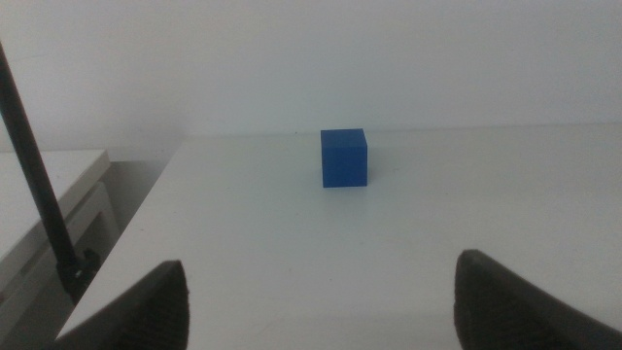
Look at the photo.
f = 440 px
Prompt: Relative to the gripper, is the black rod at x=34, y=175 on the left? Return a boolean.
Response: true

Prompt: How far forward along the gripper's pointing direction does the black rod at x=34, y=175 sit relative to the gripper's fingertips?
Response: 32.4cm

